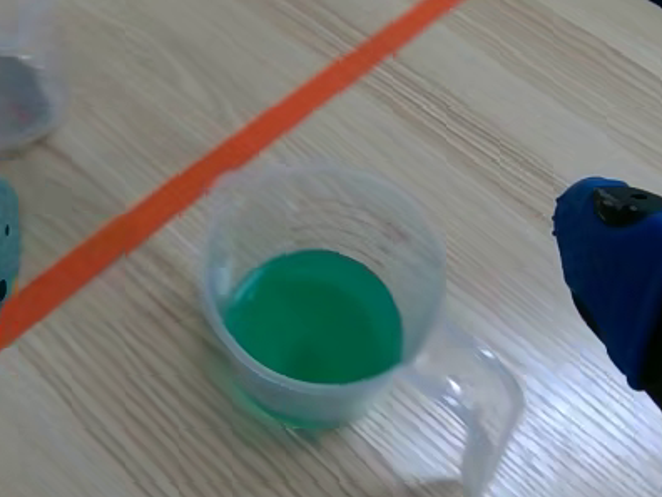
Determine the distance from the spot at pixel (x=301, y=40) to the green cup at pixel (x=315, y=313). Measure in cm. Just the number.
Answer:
20.0
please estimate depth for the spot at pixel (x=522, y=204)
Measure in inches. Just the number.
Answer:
14.7
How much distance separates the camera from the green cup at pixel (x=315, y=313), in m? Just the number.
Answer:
0.305
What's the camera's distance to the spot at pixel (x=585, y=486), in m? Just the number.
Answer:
0.303
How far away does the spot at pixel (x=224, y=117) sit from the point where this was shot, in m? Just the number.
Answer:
0.381
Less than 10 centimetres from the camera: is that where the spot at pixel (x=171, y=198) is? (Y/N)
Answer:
N
